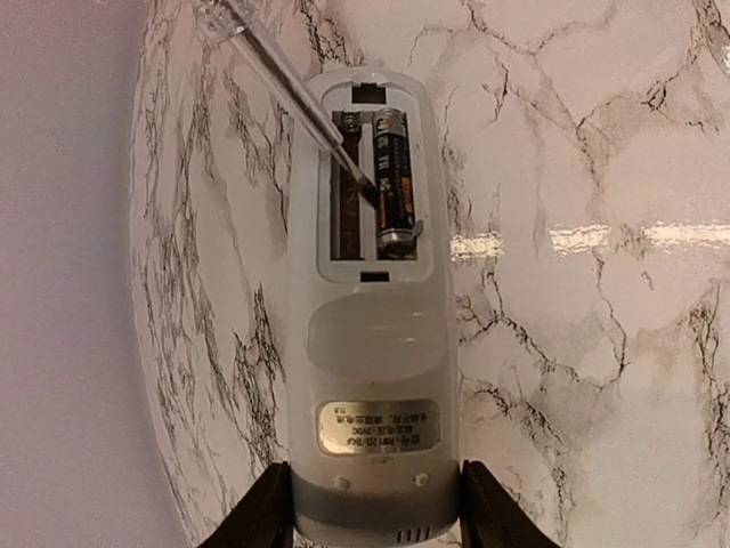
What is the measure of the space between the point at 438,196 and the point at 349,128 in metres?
0.031

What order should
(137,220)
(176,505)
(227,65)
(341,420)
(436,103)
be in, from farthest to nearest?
(176,505), (137,220), (227,65), (436,103), (341,420)

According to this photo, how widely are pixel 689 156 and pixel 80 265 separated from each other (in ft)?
2.053

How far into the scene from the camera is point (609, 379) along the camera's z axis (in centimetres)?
13.7

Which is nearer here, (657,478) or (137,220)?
(657,478)

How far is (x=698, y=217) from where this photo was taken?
0.362 feet

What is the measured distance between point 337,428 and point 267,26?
302mm

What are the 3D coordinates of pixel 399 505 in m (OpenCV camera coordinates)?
(0.006, 0.051, 0.078)

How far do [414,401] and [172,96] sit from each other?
43.5 centimetres

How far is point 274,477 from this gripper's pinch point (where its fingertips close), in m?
0.027

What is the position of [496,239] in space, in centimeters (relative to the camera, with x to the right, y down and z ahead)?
(5.6, -1.9, 16.5)

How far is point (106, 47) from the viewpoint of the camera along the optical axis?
0.433m

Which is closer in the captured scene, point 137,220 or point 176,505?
point 137,220

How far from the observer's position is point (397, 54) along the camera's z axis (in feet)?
0.613

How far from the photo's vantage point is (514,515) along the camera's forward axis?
0.064 meters

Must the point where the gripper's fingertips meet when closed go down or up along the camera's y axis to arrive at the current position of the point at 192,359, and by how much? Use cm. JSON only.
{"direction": "down", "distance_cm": 2.5}

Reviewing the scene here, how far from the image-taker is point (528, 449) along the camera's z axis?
0.527 ft

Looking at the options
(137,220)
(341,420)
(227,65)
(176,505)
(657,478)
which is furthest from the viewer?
(176,505)

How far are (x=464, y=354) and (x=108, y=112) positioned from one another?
59.9cm

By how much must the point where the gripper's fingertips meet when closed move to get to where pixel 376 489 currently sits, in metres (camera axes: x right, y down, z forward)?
(0.000, -0.006, -0.014)

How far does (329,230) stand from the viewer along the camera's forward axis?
0.095m

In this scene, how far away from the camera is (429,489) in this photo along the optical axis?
8.1cm

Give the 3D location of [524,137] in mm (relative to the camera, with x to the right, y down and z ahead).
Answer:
(67, -63, 152)

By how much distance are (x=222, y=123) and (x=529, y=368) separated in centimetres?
29.6

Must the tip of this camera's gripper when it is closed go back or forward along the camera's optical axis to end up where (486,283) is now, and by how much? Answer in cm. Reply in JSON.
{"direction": "forward", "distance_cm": 7.7}

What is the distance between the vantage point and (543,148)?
14.7 centimetres

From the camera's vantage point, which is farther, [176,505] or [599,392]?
[176,505]
